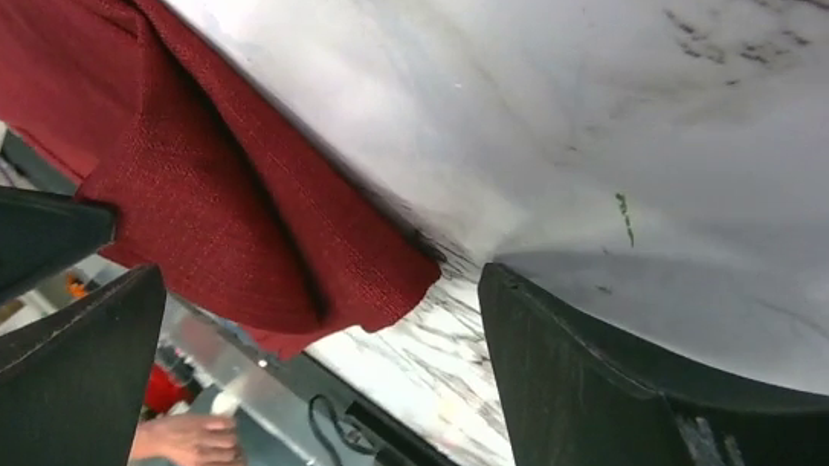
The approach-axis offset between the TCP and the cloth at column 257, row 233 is 3.2 cm.
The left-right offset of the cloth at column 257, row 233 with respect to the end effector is 2.1 cm left.
